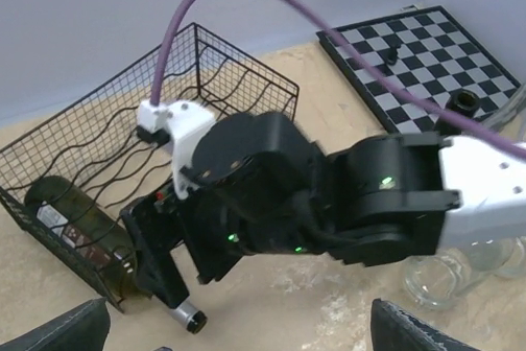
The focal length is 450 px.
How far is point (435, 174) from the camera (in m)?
0.302
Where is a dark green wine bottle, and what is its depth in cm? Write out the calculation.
Pixel: (62, 206)
Edges: (77, 251), (110, 217)
Apparent size = sqrt((110 - 77)^2 + (251 - 217)^2) = 47 px
Physical size: about 5.8 cm
Depth = focal length * physical size / apparent size = 450 * 5.8 / 47 = 55.5 cm
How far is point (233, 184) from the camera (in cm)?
28.3
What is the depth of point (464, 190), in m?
0.280
